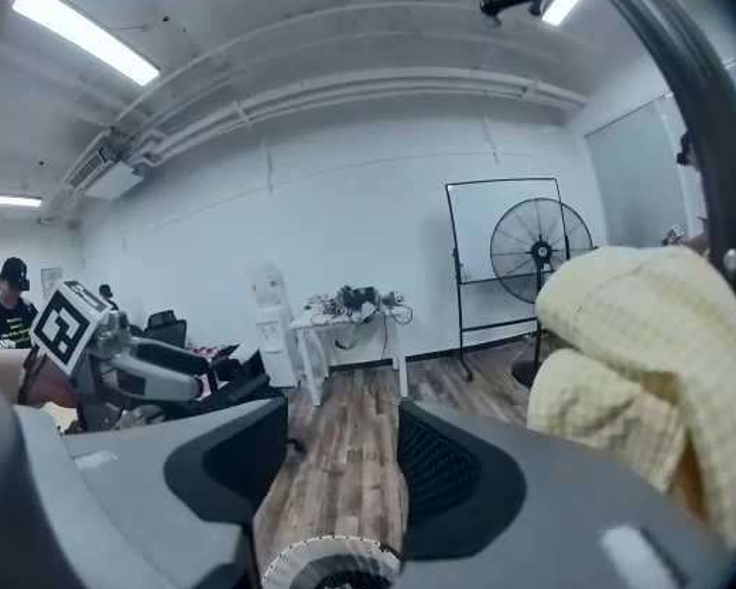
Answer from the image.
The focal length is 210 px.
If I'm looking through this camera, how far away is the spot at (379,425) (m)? 1.36
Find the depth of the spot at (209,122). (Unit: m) 1.31
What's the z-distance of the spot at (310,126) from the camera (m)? 1.87
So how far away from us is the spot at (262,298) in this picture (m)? 1.92
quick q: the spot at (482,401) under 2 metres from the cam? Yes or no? Yes.
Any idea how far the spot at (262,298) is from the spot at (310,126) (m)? 1.89
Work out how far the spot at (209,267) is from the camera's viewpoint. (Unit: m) 2.02
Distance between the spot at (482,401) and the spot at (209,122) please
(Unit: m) 3.28
